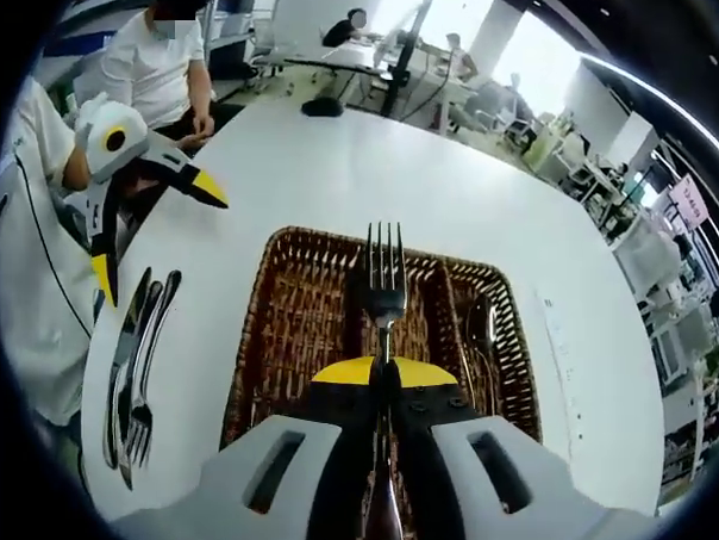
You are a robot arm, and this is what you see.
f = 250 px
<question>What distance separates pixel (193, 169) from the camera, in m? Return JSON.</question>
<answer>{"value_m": 0.208}</answer>
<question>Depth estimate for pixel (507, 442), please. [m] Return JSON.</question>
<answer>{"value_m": 0.046}</answer>
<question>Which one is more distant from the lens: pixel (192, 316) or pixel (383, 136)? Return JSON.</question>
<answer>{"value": "pixel (383, 136)"}</answer>
